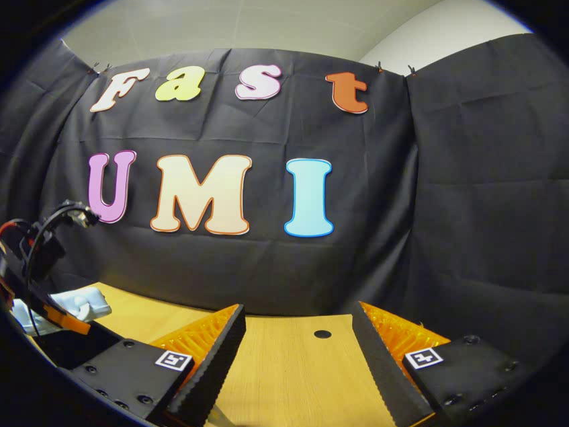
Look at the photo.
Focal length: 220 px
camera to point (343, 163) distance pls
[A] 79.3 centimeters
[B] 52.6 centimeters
A
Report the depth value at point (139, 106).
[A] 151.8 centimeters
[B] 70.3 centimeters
B
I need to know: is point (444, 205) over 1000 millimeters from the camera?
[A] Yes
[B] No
B
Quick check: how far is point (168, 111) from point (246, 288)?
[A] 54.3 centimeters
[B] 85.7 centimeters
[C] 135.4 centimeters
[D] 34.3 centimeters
B
